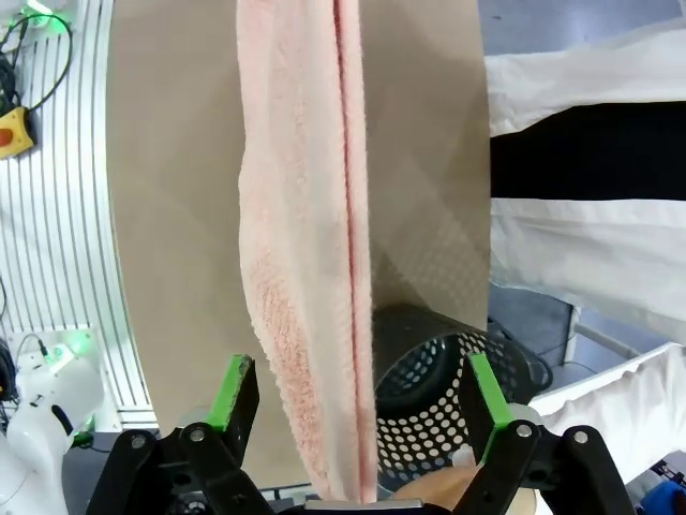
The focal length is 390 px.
**Nearer to camera: the point at (x=17, y=364), or the point at (x=541, y=312)?**
The point at (x=17, y=364) is in front.

**Quick one: depth of the point at (x=393, y=126)?**
Somewhere near 555 mm.

**Camera distance of the point at (x=506, y=278)?**
624 mm.

**need distance the point at (x=224, y=369) to the point at (x=393, y=126)**
Roughly 457 mm in a straight line.

**Calculate the distance from the point at (x=392, y=146) to the point at (x=616, y=357).**
2264 mm or so.

**By what amount is the point at (x=616, y=357) deeper than the point at (x=392, y=146)?**
That's about 1388 mm.

**If I drew a straight line from the point at (x=506, y=278) to the point at (x=541, y=312), how long would it be?**
My estimate is 1404 mm.

